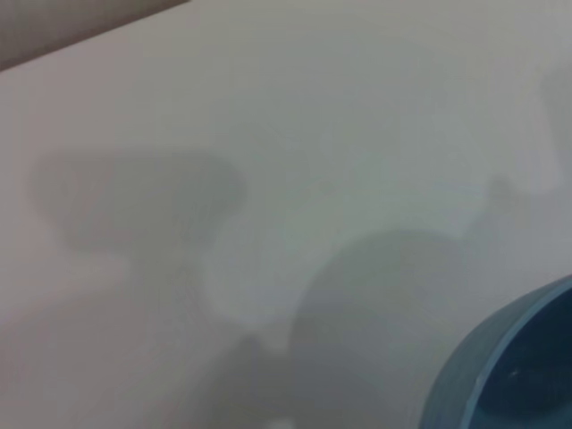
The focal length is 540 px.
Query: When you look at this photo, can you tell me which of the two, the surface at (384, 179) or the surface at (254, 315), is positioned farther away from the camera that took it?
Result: The surface at (384, 179)
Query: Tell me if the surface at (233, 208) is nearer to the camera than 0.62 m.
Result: Yes
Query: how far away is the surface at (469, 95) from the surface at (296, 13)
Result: Around 0.117 m
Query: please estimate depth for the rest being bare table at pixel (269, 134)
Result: Around 0.300 m
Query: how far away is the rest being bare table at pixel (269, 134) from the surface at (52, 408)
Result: Around 0.170 m
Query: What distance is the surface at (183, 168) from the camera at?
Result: Around 0.284 m
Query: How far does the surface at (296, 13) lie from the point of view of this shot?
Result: Around 0.332 m
